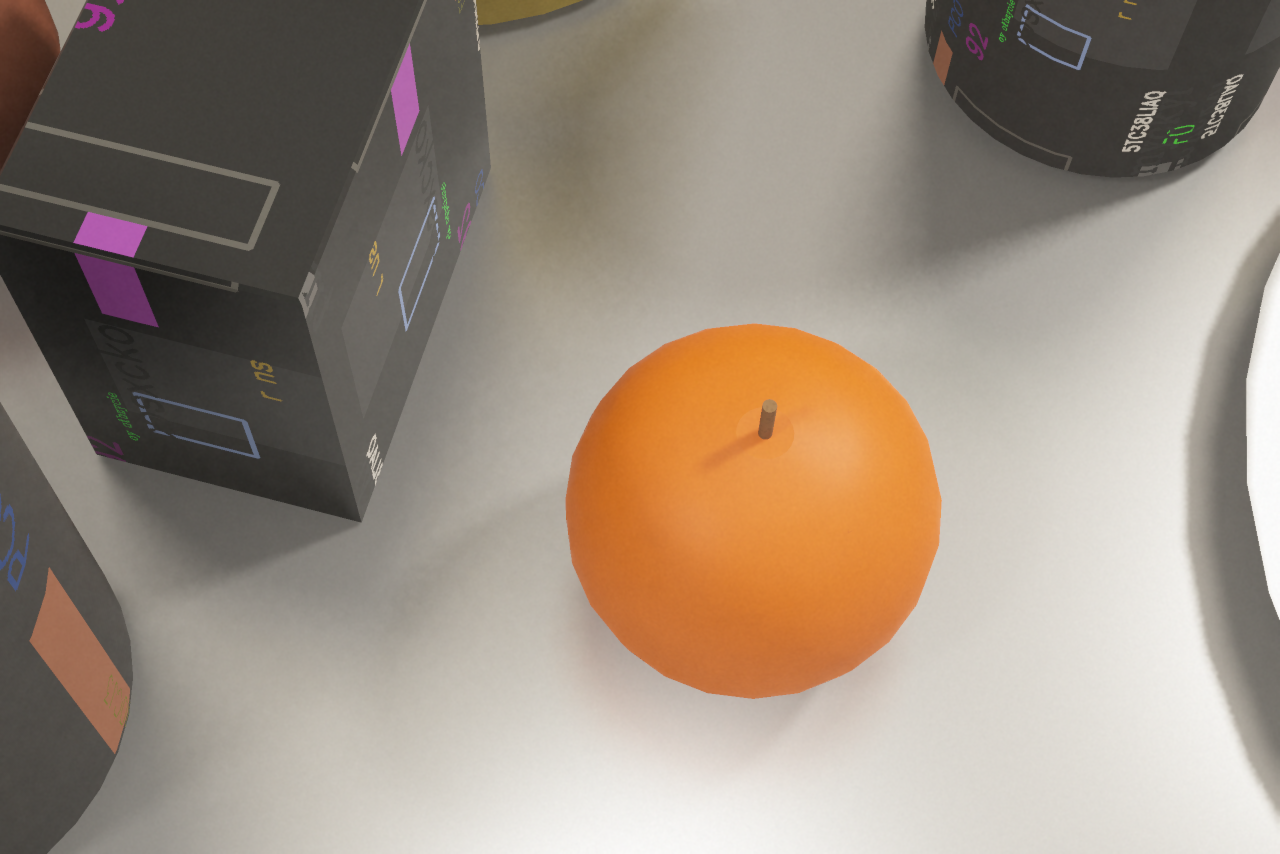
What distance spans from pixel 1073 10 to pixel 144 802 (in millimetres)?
236

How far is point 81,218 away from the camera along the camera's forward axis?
31.9cm

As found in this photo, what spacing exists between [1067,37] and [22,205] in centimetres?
20.5

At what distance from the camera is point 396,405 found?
0.396 meters

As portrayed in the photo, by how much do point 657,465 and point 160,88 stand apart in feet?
0.350

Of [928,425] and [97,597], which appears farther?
[928,425]

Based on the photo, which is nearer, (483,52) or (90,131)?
(90,131)

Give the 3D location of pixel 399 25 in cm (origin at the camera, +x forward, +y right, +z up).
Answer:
(33.8, -4.2, 7.0)

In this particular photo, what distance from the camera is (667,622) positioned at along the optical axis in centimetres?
33.6

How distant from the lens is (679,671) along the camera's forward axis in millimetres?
346

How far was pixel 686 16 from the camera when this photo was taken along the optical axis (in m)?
0.451

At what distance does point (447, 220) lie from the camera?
401 mm

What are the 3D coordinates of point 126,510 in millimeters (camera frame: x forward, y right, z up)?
(393, -104, -17)

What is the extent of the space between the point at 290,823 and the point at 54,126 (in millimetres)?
135

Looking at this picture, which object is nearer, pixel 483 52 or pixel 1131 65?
pixel 1131 65

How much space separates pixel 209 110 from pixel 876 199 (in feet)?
0.527

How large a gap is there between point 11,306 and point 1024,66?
8.67 inches

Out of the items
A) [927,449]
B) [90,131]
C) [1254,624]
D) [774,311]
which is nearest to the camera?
[90,131]

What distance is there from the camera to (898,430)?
1.122ft

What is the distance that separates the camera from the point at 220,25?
1.108 feet

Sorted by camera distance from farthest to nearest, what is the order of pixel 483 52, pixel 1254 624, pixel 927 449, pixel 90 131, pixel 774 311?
pixel 483 52 > pixel 774 311 > pixel 1254 624 > pixel 927 449 > pixel 90 131

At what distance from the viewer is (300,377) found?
33.8 cm

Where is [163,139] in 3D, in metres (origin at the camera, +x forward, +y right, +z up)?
(0.327, -0.080, 0.048)
